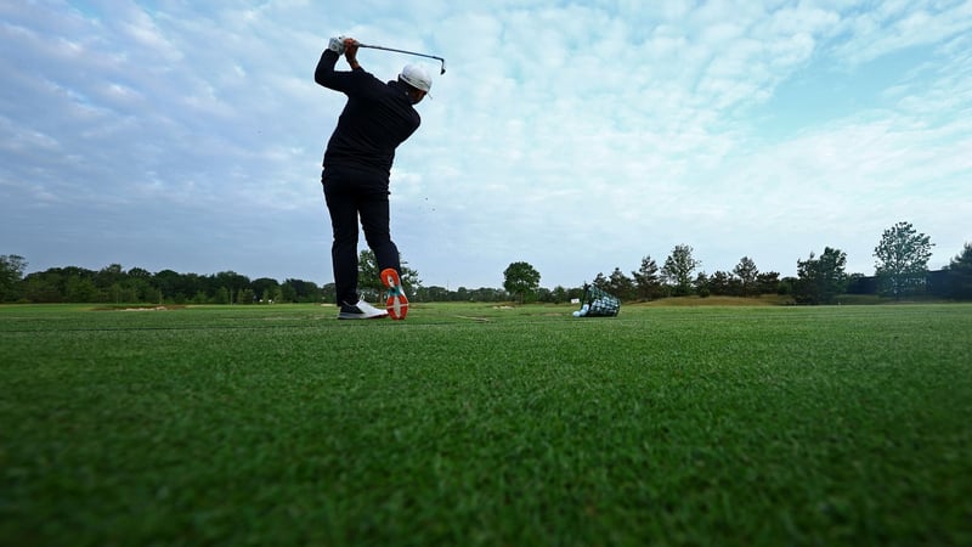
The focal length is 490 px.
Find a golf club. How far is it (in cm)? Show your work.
Pixel: (407, 52)
Opposite edges: (359, 44), (445, 63)
Apparent size = √((445 - 359)² + (63 - 44)²) = 88 px
Actual size ≈ 68.8 cm
Distance from the camera = focal length · actual size / apparent size = 490 · 68.8 / 88 = 383.1 cm
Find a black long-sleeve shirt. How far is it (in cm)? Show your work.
Pixel: (366, 118)
Opposite edges: (333, 51), (388, 176)
Apparent size = √((388 - 333)² + (176 - 51)²) = 137 px
Actual size ≈ 89.5 cm
Distance from the camera = focal length · actual size / apparent size = 490 · 89.5 / 137 = 320.1 cm
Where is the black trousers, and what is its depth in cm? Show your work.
Pixel: (345, 223)
Opposite edges: (355, 170), (356, 302)
Apparent size = √((356 - 355)² + (302 - 170)²) = 132 px
Actual size ≈ 89.1 cm
Distance from the camera = focal length · actual size / apparent size = 490 · 89.1 / 132 = 330.8 cm
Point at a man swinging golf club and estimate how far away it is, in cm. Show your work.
Pixel: (365, 170)
Opposite edges: (357, 44), (365, 316)
Apparent size = √((365 - 357)² + (316 - 44)²) = 272 px
Actual size ≈ 181.8 cm
Distance from the camera = focal length · actual size / apparent size = 490 · 181.8 / 272 = 327.5 cm
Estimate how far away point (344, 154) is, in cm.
317.5
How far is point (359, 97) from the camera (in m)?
3.115
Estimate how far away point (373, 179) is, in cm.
324.9
